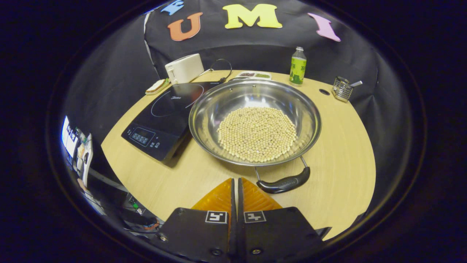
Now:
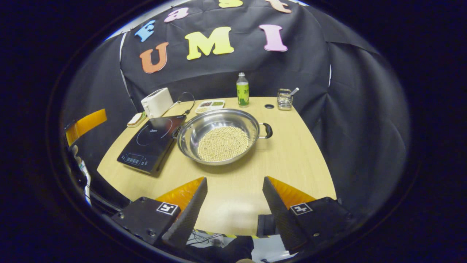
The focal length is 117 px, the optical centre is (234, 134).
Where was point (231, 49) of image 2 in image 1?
[279, 25]
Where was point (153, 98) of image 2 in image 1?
[180, 62]
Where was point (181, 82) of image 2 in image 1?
[216, 50]
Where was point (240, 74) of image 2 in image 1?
[298, 48]
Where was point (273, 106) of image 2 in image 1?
[329, 93]
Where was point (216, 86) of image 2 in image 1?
[259, 58]
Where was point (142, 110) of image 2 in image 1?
[166, 77]
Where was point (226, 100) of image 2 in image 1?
[273, 74]
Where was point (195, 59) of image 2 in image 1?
[235, 28]
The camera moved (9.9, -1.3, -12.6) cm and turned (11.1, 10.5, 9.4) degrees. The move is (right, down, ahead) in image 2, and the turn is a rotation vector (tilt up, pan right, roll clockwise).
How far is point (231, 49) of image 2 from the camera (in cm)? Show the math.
In image 1: (279, 25)
Lens distortion: too large to triangulate
Depth: about 60.9 cm
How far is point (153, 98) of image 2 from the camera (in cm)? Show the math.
In image 1: (180, 62)
Lens distortion: too large to triangulate
Depth: about 56.5 cm
